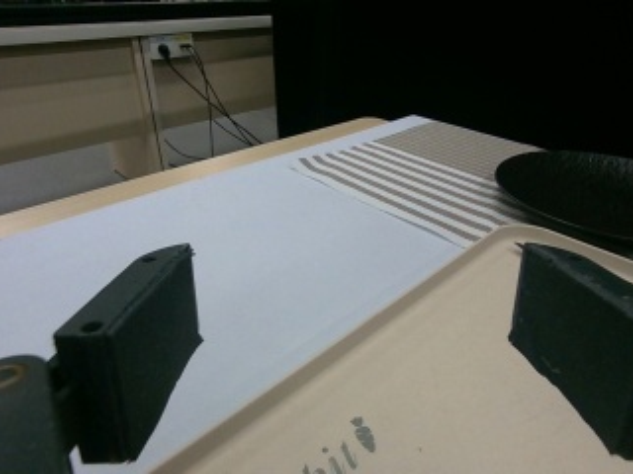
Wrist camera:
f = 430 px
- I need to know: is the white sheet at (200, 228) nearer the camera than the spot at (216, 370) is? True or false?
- False.
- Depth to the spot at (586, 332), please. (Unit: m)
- It's 0.076 m away.
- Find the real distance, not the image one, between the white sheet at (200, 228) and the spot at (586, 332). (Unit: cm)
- My estimate is 35.7 cm.
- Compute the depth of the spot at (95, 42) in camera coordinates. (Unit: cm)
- Around 128.1 cm.
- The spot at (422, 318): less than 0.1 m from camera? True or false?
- False.
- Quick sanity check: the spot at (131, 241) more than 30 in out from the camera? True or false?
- False.
